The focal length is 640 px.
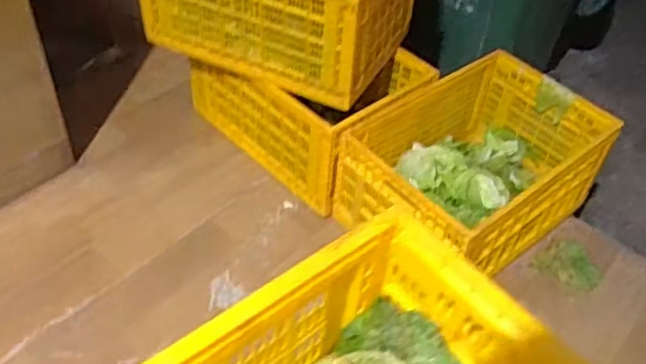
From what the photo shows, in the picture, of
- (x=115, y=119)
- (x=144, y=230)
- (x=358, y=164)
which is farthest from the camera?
(x=115, y=119)

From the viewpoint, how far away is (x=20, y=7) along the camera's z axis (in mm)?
1577

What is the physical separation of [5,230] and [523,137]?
130.4cm

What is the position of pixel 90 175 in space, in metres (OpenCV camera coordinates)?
(-0.621, -0.018, 1.697)

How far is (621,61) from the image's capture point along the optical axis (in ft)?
7.305

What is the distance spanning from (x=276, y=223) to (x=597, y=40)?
1450 mm

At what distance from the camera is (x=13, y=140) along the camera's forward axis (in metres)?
1.666

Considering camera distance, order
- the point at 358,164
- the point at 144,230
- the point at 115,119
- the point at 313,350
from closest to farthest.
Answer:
the point at 313,350 < the point at 358,164 < the point at 144,230 < the point at 115,119

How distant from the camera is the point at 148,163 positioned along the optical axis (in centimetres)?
172.1

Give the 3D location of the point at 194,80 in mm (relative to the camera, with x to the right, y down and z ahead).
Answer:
(-352, -276, 1737)

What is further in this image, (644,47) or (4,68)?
(644,47)

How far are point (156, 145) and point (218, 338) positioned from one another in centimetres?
141.7

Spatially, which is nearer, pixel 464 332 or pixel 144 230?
pixel 464 332

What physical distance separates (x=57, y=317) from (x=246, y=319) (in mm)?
1088

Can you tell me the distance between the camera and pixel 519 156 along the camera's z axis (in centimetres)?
162.7

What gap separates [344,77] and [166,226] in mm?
572

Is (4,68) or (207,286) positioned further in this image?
(4,68)

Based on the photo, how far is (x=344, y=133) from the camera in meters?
1.388

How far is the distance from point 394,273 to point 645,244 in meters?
1.455

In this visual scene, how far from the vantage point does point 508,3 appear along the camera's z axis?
1876 mm

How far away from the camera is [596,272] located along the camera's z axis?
4.710 ft

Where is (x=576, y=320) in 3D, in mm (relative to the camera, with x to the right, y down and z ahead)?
(541, 295, 1358)

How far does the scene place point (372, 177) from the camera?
4.463 feet
